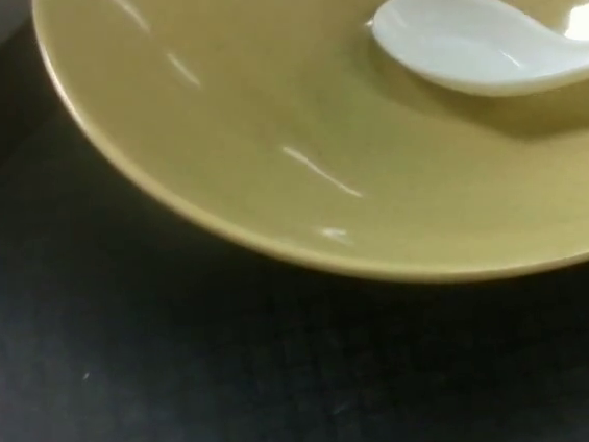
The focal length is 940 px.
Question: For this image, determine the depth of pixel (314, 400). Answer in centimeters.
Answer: It's 29.9 cm away.

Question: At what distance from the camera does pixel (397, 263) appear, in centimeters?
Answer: 20.3 cm from the camera.

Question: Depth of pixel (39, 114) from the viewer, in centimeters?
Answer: I'd say 37.6 cm.

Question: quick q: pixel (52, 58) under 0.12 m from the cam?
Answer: No.

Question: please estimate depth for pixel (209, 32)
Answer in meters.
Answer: Its depth is about 0.315 m.

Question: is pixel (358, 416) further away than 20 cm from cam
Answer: Yes.

